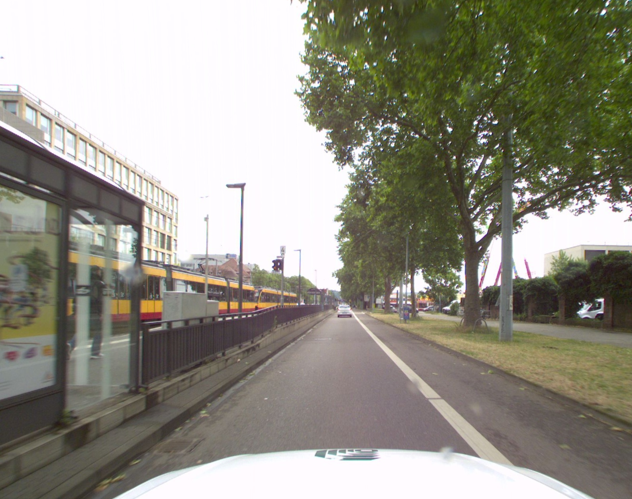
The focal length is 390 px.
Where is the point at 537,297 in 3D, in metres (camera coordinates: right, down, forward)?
(17.88, 3.87, 29.89)

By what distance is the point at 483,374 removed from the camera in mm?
7782

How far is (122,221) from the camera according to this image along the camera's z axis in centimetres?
503

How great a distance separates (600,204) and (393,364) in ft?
59.6

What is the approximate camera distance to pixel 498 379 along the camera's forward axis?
23.7ft

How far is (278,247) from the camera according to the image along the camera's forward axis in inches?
766

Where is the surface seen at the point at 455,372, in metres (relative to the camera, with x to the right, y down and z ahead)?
(3.08, 2.70, 8.09)

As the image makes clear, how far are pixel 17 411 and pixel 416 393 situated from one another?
5214mm

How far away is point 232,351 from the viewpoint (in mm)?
9628

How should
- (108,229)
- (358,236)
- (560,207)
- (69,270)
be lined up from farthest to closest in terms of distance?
1. (358,236)
2. (560,207)
3. (108,229)
4. (69,270)

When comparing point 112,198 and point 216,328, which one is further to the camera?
point 216,328

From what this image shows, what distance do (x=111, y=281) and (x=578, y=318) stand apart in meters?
27.8

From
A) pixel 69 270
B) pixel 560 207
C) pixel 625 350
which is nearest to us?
pixel 69 270

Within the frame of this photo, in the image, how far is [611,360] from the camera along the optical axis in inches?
361

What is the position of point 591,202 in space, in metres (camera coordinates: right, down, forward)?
(13.72, -2.31, 18.83)

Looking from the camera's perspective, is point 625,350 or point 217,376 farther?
point 625,350

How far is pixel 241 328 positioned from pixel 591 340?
13.6 m

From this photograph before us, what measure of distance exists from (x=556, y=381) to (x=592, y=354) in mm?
5328

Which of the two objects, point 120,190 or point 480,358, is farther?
point 480,358

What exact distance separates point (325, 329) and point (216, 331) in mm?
16678

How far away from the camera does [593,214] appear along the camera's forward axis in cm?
2052

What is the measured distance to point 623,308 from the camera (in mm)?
20088

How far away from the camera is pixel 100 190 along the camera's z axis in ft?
15.3
